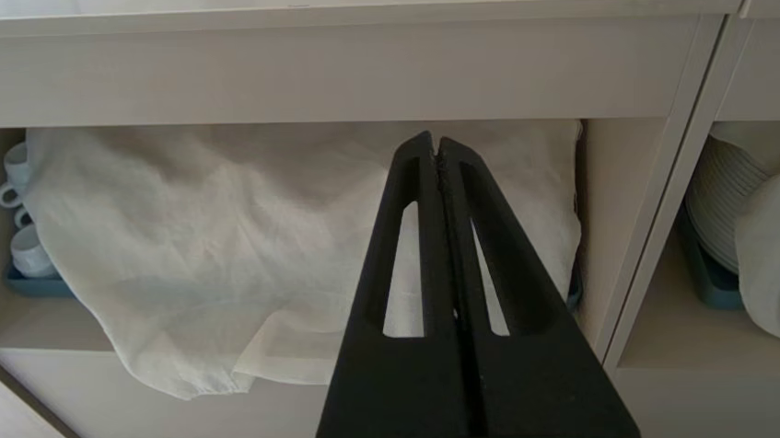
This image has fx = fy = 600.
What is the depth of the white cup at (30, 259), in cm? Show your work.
Actual span ~ 7.2 cm
Edge pixels: (17, 230), (39, 277)
Apparent span = sqrt((39 - 17)**2 + (277 - 230)**2) = 52 px
Depth = focal length * actual span / apparent span = 600 * 7.2 / 52 = 83.1 cm
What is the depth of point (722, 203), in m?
0.729
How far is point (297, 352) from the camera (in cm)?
75.6
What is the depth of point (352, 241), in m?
0.702
